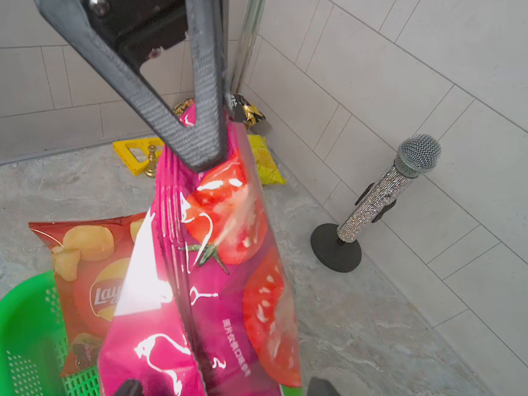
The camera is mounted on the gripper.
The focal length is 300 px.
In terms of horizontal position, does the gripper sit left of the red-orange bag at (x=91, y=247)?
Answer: No
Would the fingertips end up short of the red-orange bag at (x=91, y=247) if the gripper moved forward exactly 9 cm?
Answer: Yes
